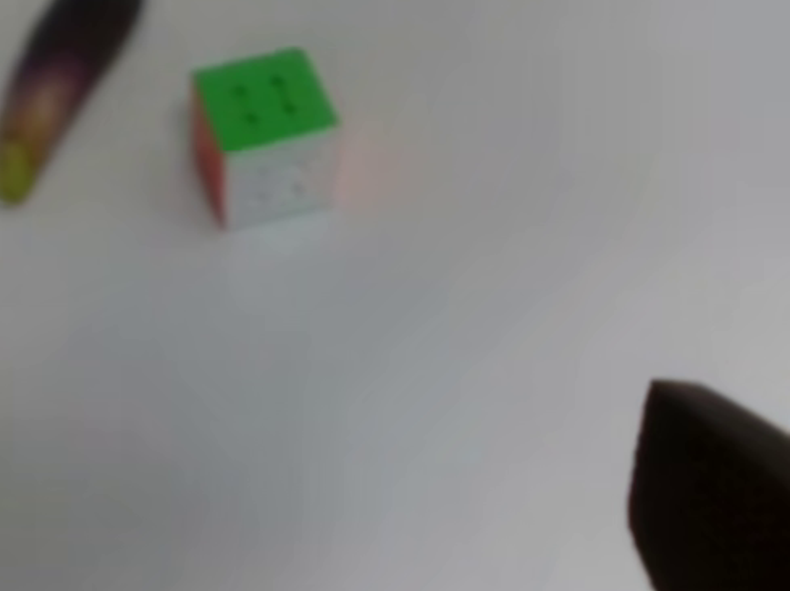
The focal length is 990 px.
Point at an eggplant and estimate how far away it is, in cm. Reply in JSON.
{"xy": [62, 70], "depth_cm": 46.8}
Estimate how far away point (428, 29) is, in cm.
53.0
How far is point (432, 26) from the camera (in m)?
0.531
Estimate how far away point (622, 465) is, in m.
0.389
